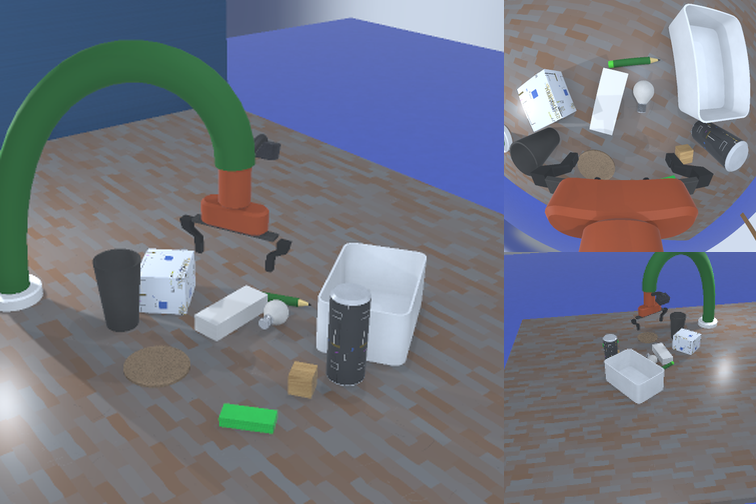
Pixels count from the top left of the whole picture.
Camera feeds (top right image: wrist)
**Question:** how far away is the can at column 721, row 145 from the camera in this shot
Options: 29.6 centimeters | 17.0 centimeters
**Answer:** 17.0 centimeters

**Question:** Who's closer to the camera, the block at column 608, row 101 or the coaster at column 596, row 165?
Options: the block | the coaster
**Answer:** the block

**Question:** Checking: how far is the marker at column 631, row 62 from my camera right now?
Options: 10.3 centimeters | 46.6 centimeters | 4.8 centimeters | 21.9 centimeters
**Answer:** 21.9 centimeters

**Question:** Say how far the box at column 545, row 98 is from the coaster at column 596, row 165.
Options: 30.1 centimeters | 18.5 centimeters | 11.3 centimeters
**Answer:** 18.5 centimeters

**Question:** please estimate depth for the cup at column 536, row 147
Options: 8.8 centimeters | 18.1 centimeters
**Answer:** 18.1 centimeters

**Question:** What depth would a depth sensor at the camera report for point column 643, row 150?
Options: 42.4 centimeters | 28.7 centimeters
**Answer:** 28.7 centimeters

